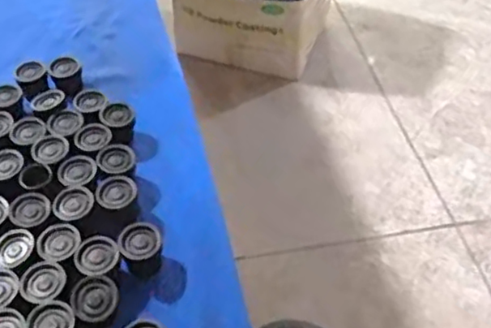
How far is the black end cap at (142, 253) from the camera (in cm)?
50.9
